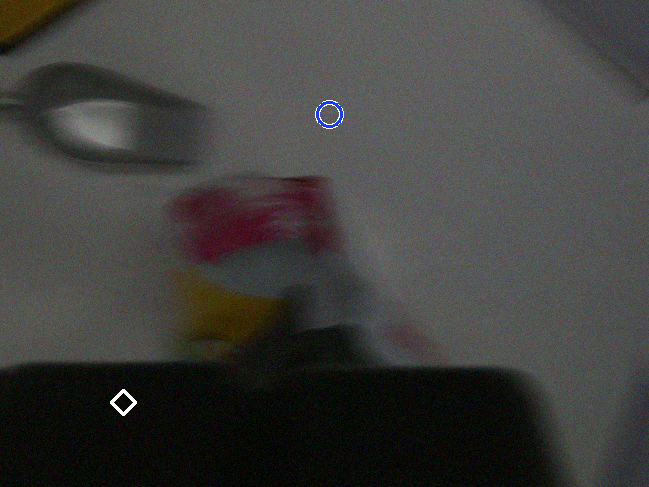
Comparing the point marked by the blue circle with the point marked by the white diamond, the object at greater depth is the point marked by the blue circle.
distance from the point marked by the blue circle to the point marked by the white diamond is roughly 17 inches
